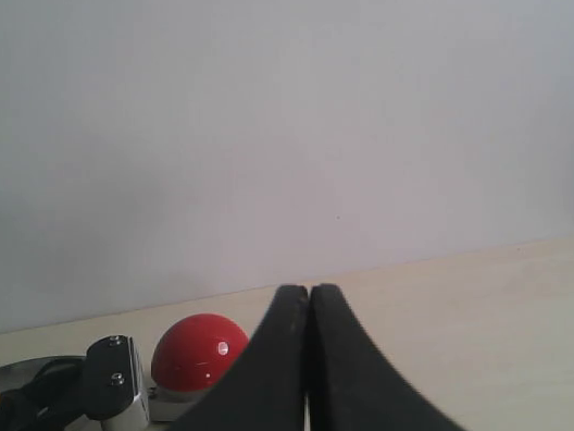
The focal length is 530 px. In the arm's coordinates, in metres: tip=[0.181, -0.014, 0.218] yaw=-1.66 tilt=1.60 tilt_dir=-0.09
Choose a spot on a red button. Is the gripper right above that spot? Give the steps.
Red button: at (198, 351)
Going straight down, the gripper lands: below the image
Gap right in the image ≈ -0.125 m
Gap up in the image ≈ 0.295 m
Image right, in the arm's axes = (cos(yaw), sin(yaw)) = (cos(-1.66), sin(-1.66)) = (-0.089, -0.996)
Image up, in the arm's axes = (-sin(yaw), cos(yaw)) = (0.996, -0.089)
Move = gap right × image right + gap up × image up = -0.125 × (-0.089, -0.996) + 0.295 × (0.996, -0.089) = (0.305, 0.098) m
Target = tip + move = (0.181, -0.014) + (0.305, 0.098) = (0.486, 0.084) m
Length of the move = √(0.305² + 0.098²) = 0.320 m
Lined up (within 0.02 m)? 0.320 ≥ 0.02, so no
